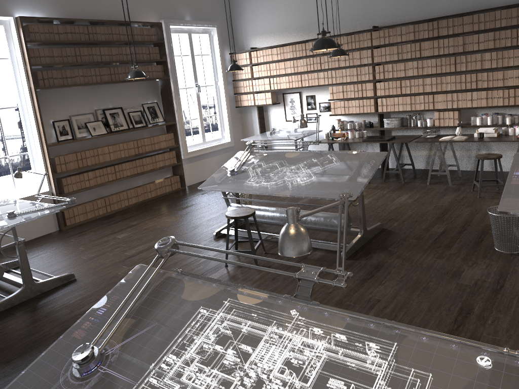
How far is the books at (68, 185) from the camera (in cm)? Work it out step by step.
Edge pixels: (65, 177), (68, 192)
True span ~ 22.5 cm
Apparent span = sqrt((68 - 65)**2 + (192 - 177)**2) = 15 px
Focal length ~ 450 px
Depth = focal length * true span / apparent span = 450 * 22.5 / 15 = 675.0 cm
